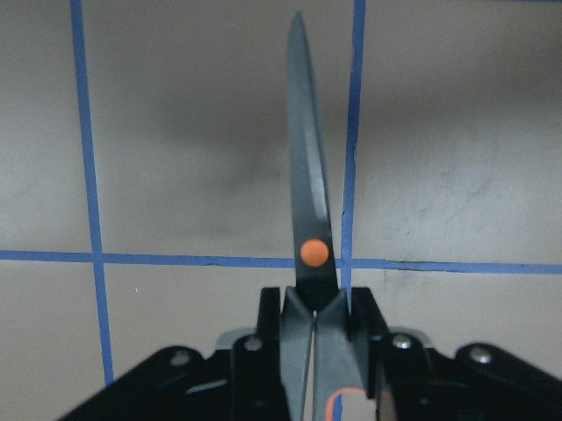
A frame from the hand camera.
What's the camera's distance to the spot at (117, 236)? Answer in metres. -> 0.389 metres
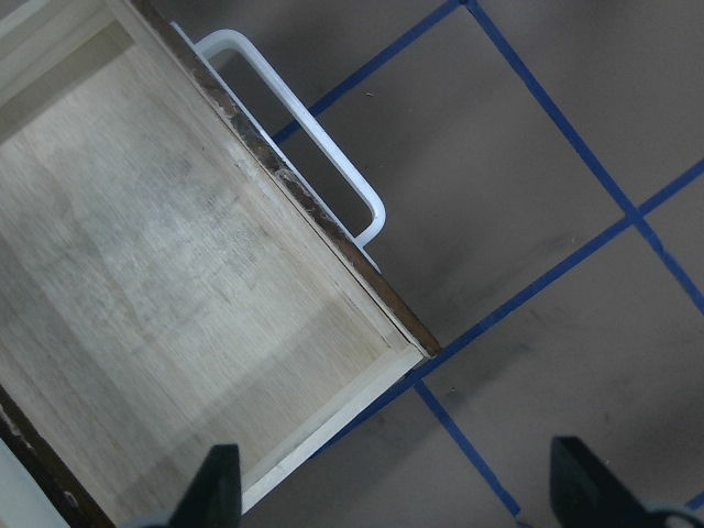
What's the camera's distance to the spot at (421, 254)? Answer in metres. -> 0.454 metres
